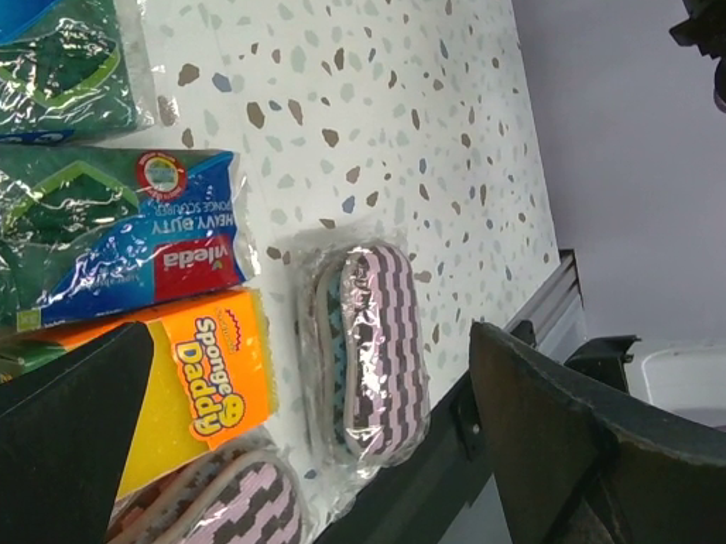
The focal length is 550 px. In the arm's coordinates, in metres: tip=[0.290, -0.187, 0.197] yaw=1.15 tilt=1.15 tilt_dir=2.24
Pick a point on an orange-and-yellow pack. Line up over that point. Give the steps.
Orange-and-yellow pack: pixel (211, 390)
Where the gripper would land: (107, 319)
Error right in the image ≈ 0.054 m
Error up in the image ≈ -0.036 m
Image right, in the arm's axes = (cos(yaw), sin(yaw)) = (cos(1.15), sin(1.15)) = (0.408, 0.913)
Image up, in the arm's axes = (-sin(yaw), cos(yaw)) = (-0.913, 0.408)
Move = error right × image right + error up × image up = 0.054 × (0.408, 0.913) + (-0.036) × (-0.913, 0.408) = (0.055, 0.035) m
Target = tip + move = (0.290, -0.187) + (0.055, 0.035) = (0.345, -0.152) m
Distance to move = √(0.055² + 0.035²) = 0.065 m
Already lined up (within 0.02 m)? 0.065 ≥ 0.02, so no
